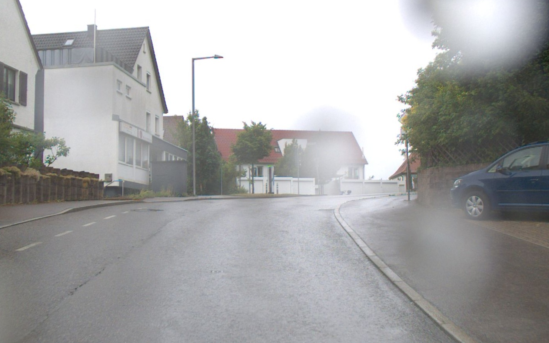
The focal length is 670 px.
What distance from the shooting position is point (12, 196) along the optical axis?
18894 millimetres

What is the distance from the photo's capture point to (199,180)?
209 feet

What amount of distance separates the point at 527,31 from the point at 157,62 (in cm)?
3575

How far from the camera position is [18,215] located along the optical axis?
629 inches

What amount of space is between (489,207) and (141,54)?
34355 mm

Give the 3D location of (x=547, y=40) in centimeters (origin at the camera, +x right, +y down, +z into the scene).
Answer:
(600, -275, 1497)

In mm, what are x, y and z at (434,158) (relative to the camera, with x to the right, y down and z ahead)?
(4449, -361, 18961)

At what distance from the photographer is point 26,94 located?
27.0 meters

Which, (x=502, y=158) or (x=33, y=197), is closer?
(x=502, y=158)

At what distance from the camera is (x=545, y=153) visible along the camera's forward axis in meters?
14.2

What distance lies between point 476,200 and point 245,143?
2885 centimetres

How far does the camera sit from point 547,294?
23.4 ft

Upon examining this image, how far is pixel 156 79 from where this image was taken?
48.3 m

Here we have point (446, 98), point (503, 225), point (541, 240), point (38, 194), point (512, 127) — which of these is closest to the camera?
point (541, 240)

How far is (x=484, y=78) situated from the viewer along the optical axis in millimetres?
16005

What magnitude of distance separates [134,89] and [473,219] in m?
27.7

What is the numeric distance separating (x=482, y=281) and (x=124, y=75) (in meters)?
31.7

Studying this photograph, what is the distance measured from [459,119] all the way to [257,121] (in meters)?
26.9

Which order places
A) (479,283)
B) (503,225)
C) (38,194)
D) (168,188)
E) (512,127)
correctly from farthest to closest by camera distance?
(168,188)
(38,194)
(512,127)
(503,225)
(479,283)

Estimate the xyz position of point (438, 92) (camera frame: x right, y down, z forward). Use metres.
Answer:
(5.05, -2.34, 20.90)

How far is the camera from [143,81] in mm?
45357

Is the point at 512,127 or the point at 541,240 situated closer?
the point at 541,240

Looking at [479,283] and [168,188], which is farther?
[168,188]
